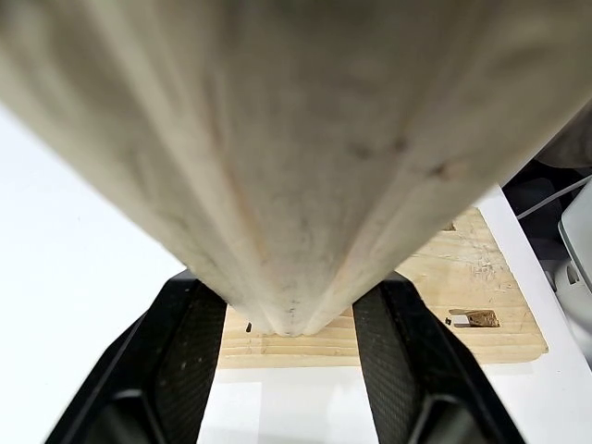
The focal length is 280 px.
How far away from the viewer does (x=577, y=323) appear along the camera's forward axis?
242 mm

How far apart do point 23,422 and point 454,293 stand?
27.5cm

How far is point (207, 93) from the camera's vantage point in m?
0.032

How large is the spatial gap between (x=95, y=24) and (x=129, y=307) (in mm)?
212

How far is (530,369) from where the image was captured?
0.224 metres

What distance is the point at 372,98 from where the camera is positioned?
3.2 centimetres

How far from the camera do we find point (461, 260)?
20.5cm

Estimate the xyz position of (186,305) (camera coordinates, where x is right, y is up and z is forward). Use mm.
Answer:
(-25, -14, 63)

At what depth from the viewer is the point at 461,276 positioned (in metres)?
0.197

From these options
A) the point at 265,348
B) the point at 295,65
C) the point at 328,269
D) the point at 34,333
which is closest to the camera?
the point at 295,65

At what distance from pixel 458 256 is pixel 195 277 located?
0.651 ft

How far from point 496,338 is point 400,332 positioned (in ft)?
0.511

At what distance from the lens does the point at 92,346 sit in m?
0.186

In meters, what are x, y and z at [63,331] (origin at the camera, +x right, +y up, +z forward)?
(-0.155, -0.059, 0.187)

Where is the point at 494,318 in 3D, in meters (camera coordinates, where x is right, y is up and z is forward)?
(0.127, -0.048, 0.179)

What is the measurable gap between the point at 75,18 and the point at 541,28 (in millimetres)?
46

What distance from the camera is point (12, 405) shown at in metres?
0.161

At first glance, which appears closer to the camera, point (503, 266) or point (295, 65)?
point (295, 65)

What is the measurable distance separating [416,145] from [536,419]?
0.271 metres

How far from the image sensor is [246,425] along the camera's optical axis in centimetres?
17.4

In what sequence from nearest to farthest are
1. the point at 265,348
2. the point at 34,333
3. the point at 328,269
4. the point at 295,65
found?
1. the point at 295,65
2. the point at 328,269
3. the point at 265,348
4. the point at 34,333

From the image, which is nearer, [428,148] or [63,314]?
[428,148]

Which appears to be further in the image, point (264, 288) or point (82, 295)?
point (82, 295)
